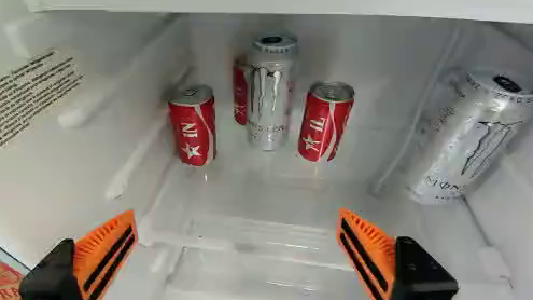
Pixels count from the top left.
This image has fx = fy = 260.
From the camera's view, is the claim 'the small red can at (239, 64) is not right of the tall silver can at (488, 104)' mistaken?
no
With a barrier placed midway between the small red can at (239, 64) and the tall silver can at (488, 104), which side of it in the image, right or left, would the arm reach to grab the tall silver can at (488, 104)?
right
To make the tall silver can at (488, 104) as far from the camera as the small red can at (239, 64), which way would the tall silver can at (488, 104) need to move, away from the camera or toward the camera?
away from the camera
